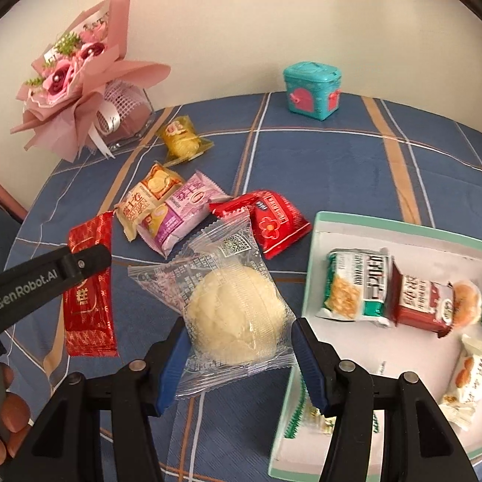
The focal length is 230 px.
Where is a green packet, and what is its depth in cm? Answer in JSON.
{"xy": [357, 281], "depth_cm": 16.3}
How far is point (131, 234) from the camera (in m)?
0.262
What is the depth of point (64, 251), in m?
0.077
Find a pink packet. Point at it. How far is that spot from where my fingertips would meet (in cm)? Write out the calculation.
Where the fingertips would meet: at (240, 323), depth ≈ 12.9 cm
Pink packet: at (170, 221), depth ≈ 22.5 cm
Forward = object depth - fingertip depth = 22.5 - 12.9 = 9.6 cm
Right of the fingertips ≈ -7.2 cm
Down from the fingertips ≈ -7.7 cm
Straight-line distance = √(forward² + right² + down²) = √(9.6² + (-7.2)² + (-7.7)²) = 14.3 cm
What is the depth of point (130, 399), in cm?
5.6
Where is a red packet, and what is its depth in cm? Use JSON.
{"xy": [87, 301], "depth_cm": 13.8}
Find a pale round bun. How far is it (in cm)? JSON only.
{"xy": [235, 312], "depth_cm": 10.9}
